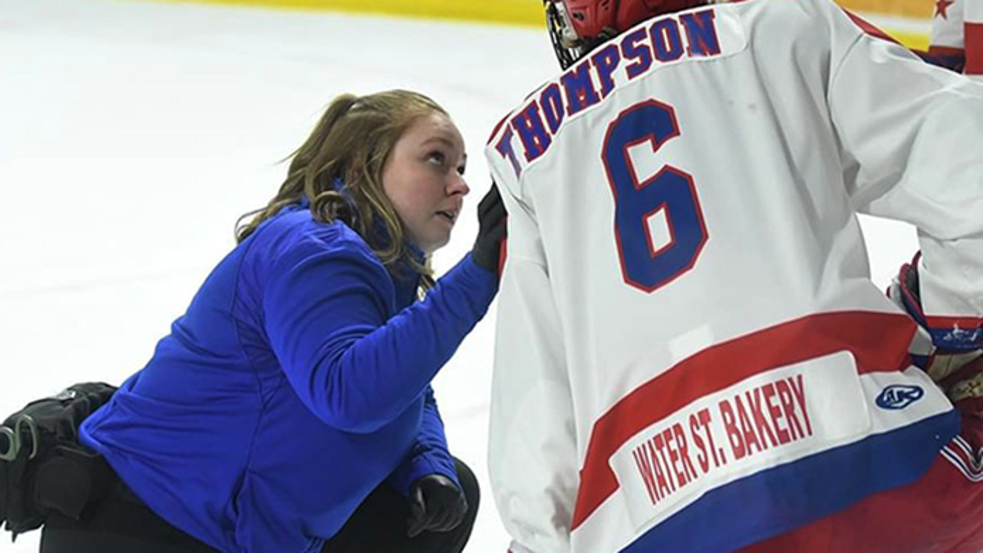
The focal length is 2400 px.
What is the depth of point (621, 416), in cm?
316.8
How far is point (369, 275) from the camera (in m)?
3.900
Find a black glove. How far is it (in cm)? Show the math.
Pixel: (490, 231)
Endpoints: (485, 268), (494, 183)
Span in the image = √((494 - 485)² + (268 - 183)²) = 85 px
Physical span ≈ 12.8 cm
Depth = focal length × physical span / span in the image = 2400 × 12.8 / 85 = 361.4 cm
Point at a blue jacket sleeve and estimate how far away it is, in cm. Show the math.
Pixel: (362, 330)
Endpoints: (266, 324), (467, 333)
Span in the image = √((467 - 266)² + (333 - 324)²) = 201 px
Physical span ≈ 31.5 cm
Depth = focal length × physical span / span in the image = 2400 × 31.5 / 201 = 376.1 cm
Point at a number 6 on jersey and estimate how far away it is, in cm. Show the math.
Pixel: (651, 201)
Endpoints: (637, 103), (665, 284)
Span in the image = √((665 - 637)² + (284 - 103)²) = 183 px
Physical span ≈ 24.0 cm
Depth = focal length × physical span / span in the image = 2400 × 24.0 / 183 = 314.8 cm
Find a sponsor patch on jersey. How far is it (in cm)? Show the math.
Pixel: (740, 434)
Endpoints: (621, 488), (859, 381)
Span in the image = √((859 - 621)² + (488 - 381)²) = 261 px
Physical span ≈ 33.7 cm
Depth = focal length × physical span / span in the image = 2400 × 33.7 / 261 = 309.9 cm
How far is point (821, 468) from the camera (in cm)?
307.5
